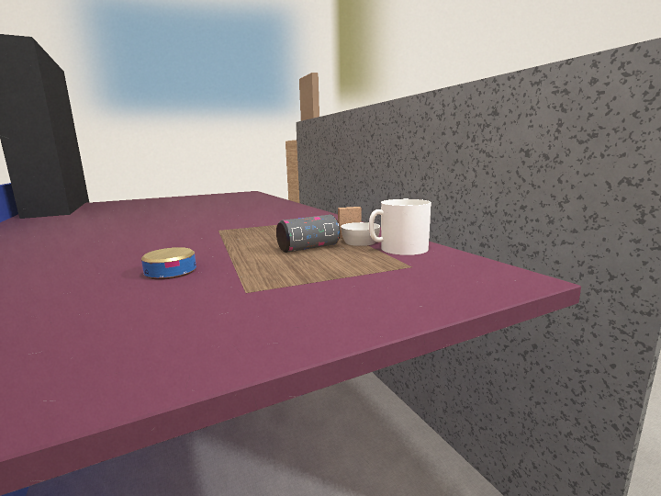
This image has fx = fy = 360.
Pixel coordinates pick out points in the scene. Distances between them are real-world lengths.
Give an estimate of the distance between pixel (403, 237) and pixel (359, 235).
106 millimeters
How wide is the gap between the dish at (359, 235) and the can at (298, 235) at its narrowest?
15 millimeters
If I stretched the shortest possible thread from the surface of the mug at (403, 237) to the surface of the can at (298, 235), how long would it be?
68 millimeters
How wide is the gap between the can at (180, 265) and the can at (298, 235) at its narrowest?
171 millimeters
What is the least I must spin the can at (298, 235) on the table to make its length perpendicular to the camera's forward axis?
29 degrees
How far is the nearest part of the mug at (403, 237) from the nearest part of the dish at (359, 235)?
16 millimeters
